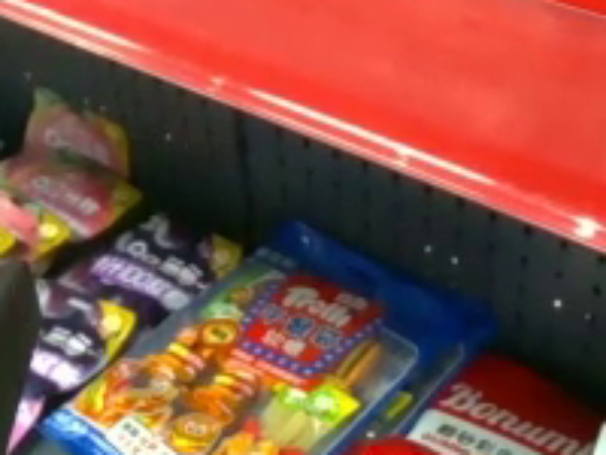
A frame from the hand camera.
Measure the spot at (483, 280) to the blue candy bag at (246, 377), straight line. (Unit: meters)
It comes to 0.173 m.
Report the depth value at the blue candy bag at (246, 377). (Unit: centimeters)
It's 62.2 cm away.
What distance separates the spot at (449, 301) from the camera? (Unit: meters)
About 0.680 m from the camera.
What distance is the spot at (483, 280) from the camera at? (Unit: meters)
0.670 m from the camera.
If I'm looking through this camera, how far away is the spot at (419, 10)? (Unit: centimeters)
Roughly 17.9 cm.
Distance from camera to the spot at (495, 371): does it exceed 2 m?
No.
